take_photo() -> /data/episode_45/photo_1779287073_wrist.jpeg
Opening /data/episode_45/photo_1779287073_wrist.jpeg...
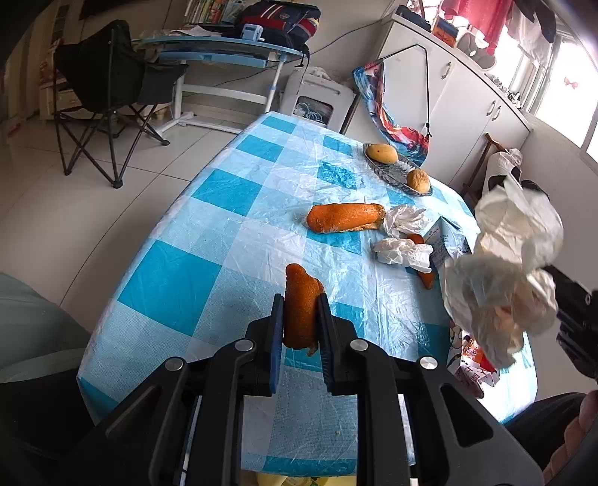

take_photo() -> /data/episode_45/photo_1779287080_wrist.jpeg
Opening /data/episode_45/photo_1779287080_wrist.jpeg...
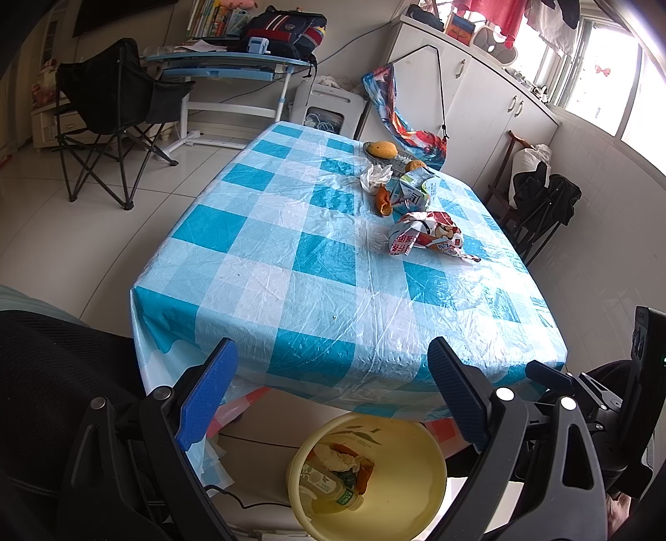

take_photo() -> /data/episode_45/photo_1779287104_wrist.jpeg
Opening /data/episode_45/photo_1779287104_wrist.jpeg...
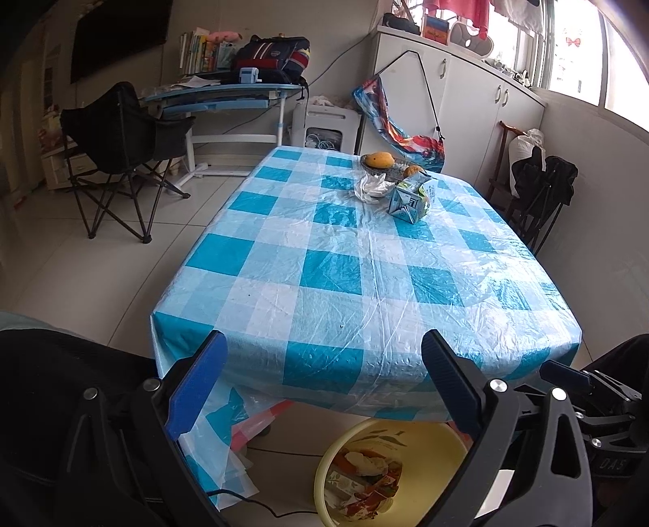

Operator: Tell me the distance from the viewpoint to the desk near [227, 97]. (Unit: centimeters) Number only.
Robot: 91.3
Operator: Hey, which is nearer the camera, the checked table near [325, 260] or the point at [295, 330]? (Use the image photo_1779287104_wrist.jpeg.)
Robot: point at [295, 330]
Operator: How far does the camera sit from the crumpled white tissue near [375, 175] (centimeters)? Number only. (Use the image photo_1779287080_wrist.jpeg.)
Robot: 34.2
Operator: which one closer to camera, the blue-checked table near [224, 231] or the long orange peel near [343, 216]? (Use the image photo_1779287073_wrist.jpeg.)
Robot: blue-checked table
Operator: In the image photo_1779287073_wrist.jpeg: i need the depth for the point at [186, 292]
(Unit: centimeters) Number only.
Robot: 12.9
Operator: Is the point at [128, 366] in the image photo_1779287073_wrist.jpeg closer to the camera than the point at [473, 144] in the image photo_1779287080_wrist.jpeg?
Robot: Yes
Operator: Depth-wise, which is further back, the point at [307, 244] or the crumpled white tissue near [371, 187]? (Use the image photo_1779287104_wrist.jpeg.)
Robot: crumpled white tissue near [371, 187]
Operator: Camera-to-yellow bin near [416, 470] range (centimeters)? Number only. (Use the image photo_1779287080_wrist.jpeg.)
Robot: 30.1
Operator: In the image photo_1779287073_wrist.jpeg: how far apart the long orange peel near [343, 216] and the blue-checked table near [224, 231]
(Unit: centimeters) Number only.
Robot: 10.4
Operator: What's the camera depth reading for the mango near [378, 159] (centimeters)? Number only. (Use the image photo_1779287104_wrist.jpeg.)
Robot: 46.7
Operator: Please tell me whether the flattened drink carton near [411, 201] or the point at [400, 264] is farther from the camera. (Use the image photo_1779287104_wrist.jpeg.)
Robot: flattened drink carton near [411, 201]
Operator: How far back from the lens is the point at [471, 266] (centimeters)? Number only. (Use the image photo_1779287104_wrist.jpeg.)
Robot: 26.7
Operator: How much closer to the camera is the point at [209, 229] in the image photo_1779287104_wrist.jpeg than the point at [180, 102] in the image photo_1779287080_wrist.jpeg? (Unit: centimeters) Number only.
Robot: 48.0
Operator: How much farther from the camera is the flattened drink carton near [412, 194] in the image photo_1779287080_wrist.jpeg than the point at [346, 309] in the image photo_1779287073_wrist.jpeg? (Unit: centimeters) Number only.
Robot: 14.8
